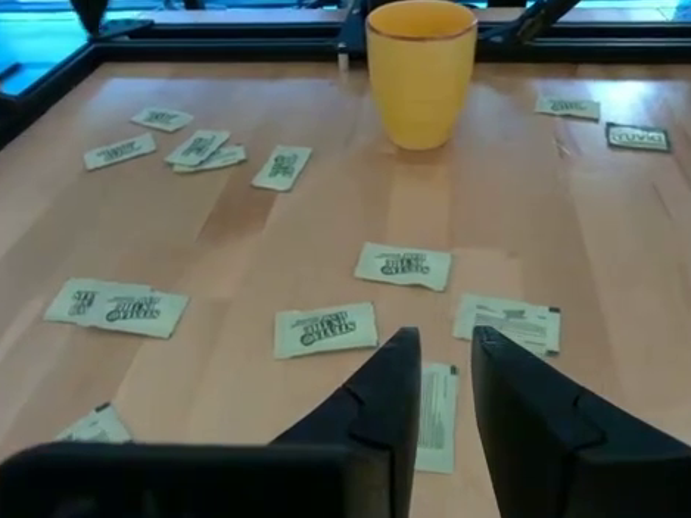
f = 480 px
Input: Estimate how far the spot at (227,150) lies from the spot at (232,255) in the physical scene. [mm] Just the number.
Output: 142
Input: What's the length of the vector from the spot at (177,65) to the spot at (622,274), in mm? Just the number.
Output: 553
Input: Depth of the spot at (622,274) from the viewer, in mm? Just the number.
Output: 305
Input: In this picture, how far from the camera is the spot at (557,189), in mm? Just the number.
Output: 374
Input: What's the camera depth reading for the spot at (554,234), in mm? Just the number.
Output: 337
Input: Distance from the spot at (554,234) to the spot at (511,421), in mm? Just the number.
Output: 295
